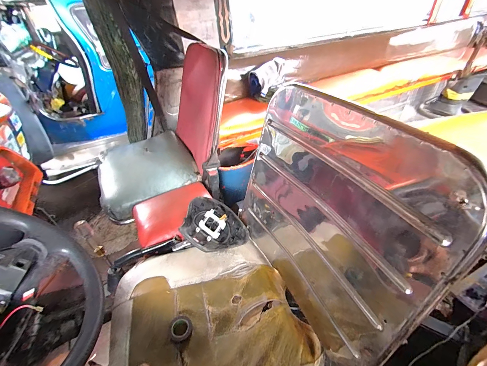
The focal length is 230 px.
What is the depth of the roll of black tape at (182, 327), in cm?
53.7
